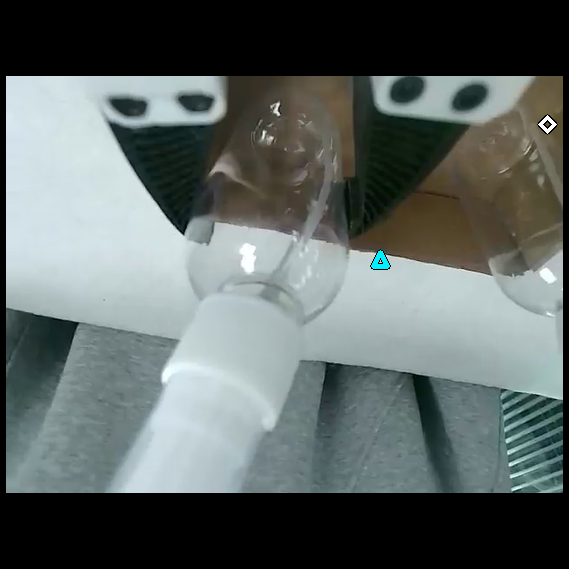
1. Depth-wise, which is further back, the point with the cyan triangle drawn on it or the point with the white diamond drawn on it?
point with the cyan triangle drawn on it
